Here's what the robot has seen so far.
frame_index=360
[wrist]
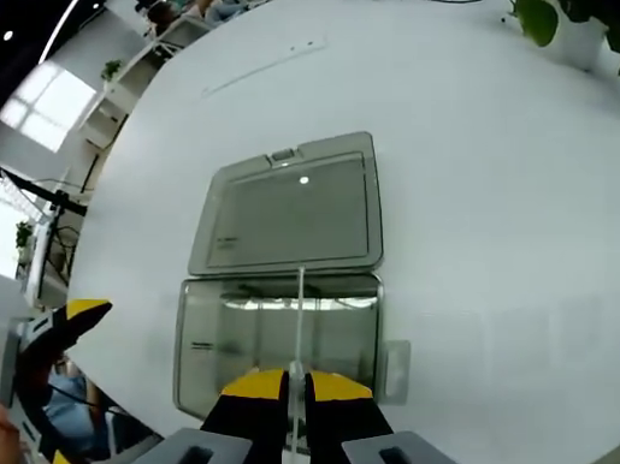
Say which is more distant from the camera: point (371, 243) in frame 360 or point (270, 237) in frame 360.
point (270, 237) in frame 360

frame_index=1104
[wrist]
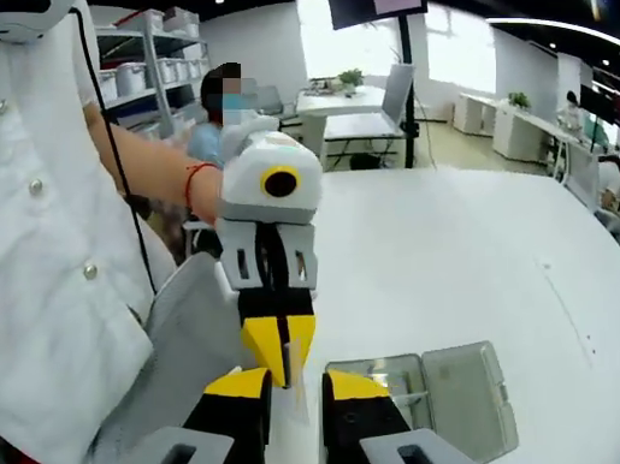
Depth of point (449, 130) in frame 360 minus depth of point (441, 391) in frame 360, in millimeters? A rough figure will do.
69

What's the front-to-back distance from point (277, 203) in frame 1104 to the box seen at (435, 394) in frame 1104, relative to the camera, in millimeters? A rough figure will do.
40

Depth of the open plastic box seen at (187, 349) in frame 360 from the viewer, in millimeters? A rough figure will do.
181

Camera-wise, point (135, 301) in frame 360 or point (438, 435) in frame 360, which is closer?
point (438, 435) in frame 360

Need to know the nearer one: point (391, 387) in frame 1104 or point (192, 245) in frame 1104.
point (391, 387) in frame 1104

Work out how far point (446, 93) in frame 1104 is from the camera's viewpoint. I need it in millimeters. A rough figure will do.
3858

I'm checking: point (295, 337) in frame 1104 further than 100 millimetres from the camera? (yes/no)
Yes

